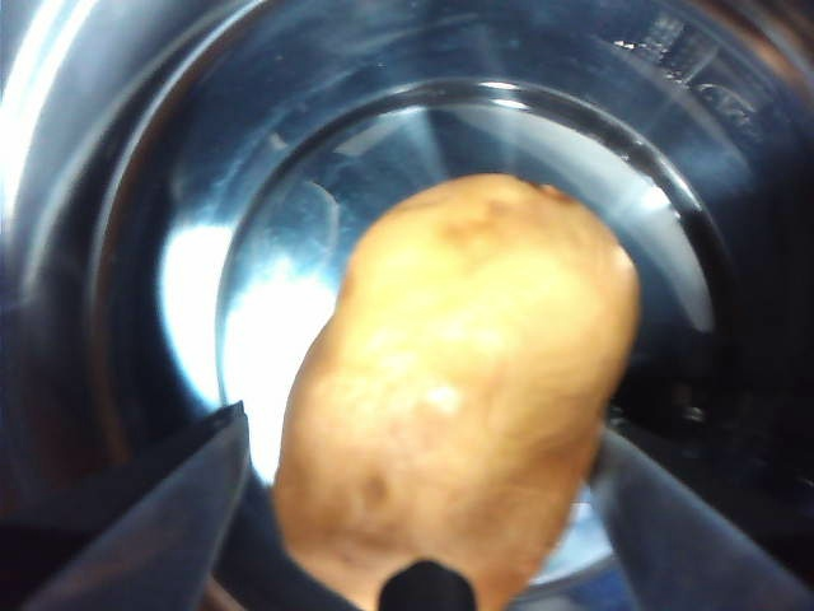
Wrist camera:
Operator: Where does the potato sit laterally compared with the fingertips?
Robot: 0.6 centimetres right.
